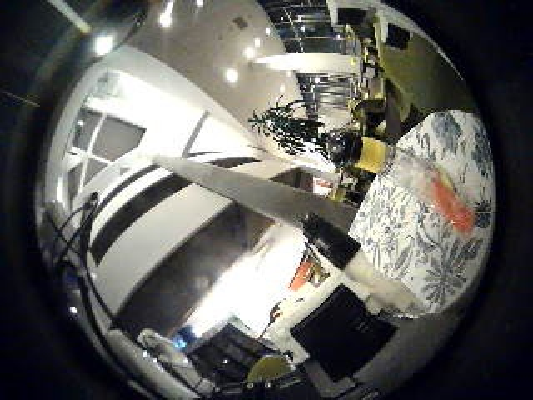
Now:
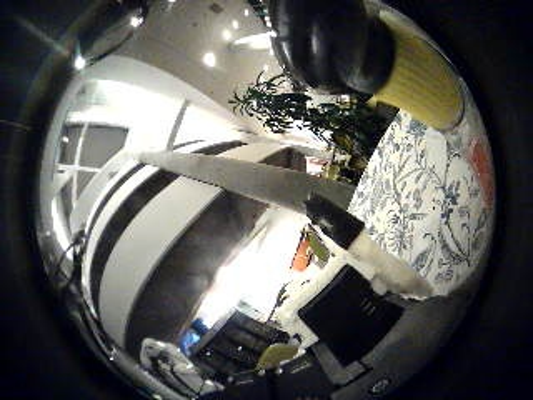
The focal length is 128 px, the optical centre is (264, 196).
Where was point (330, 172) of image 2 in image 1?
[337, 194]
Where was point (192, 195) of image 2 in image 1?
[201, 203]
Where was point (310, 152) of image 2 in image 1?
[318, 174]
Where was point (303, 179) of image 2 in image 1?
[309, 198]
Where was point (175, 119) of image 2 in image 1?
[193, 128]
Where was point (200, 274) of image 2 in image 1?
[198, 281]
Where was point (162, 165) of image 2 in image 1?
[175, 170]
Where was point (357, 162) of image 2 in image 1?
[362, 186]
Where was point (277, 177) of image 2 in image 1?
[284, 195]
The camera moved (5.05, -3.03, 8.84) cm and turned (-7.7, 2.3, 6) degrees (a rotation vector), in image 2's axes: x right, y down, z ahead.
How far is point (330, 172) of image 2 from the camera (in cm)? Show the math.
Same point in image 1: (337, 194)
Lens distortion: too large to triangulate
Depth by eye ≈ 257.0 cm
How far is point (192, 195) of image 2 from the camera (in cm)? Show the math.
Same point in image 1: (201, 203)
Lens distortion: too large to triangulate
Depth by eye ≈ 209.9 cm
